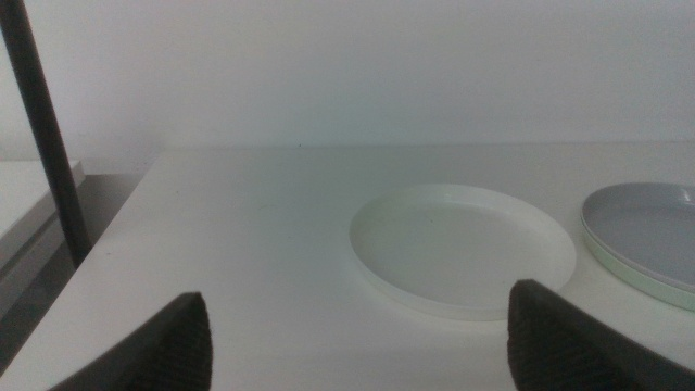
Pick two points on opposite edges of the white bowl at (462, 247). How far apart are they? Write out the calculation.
Physical size ≈ 17.7 cm
Opposite edges: (348, 234), (572, 271)
Size in pixels = √((572 − 348)² + (271 − 234)²) = 227 px
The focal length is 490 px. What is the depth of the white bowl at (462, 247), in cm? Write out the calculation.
Distance = focal length × physical size / size in pixels = 490 × 17.7 / 227 = 38.2 cm
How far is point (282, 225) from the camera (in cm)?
46.5
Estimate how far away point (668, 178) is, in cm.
55.1
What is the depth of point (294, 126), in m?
0.626
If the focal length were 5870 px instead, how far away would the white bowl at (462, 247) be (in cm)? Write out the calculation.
Distance = focal length × physical size / size in pixels = 5870 × 17.7 / 227 = 457.7 cm
